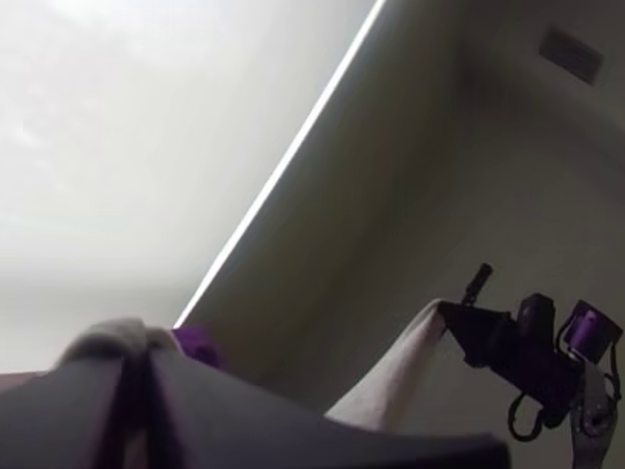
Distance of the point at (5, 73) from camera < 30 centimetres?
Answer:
nope
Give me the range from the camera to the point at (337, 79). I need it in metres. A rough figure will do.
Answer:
1.27 metres
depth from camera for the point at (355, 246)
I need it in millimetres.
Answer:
2091 millimetres
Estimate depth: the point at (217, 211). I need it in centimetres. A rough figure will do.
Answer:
121 centimetres
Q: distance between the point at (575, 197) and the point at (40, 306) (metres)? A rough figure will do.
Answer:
1.78 metres
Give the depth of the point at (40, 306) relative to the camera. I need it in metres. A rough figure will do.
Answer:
0.92 metres
